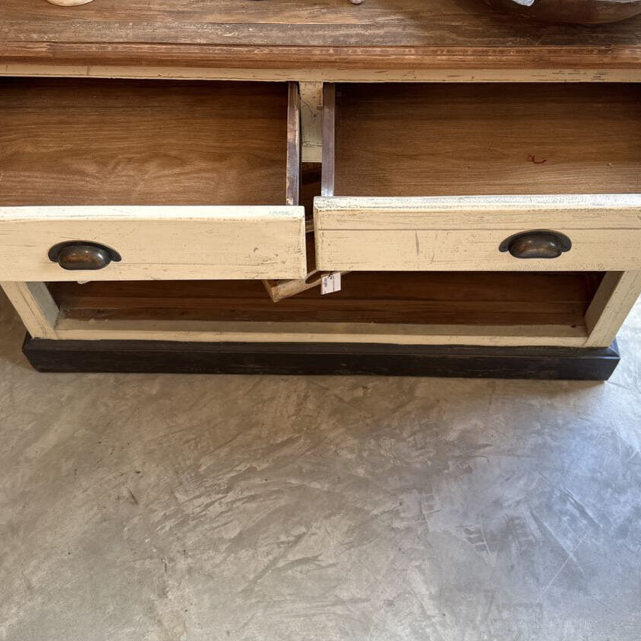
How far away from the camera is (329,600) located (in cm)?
107

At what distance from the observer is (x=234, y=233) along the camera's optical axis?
0.80 m

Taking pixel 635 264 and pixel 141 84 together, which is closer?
pixel 635 264

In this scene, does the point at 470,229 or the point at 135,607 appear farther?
the point at 135,607

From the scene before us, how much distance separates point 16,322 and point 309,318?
1.90 feet

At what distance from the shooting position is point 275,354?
123 centimetres

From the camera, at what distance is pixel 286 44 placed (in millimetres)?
834

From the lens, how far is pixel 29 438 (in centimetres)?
123

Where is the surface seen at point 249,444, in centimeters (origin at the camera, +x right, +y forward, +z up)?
(-12, 122, -20)

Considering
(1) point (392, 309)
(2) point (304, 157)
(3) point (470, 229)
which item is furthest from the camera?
(1) point (392, 309)

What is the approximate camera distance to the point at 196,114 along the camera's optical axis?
99 centimetres

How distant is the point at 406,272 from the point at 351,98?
350 millimetres

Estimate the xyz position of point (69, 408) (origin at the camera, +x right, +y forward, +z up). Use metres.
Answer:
(-0.43, 1.26, -0.15)

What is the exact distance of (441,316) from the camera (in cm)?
119

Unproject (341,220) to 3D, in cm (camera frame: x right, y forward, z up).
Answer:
(2, 80, 11)

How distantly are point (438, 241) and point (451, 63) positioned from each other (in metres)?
0.21

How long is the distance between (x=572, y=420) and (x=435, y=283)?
33 centimetres

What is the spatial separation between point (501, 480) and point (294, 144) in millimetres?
642

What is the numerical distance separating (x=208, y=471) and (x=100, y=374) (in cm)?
28

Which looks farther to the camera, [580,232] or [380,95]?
[380,95]

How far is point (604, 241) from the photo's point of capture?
82cm

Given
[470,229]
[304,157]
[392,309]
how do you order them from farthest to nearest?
[392,309]
[304,157]
[470,229]

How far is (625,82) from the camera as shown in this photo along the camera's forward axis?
923mm
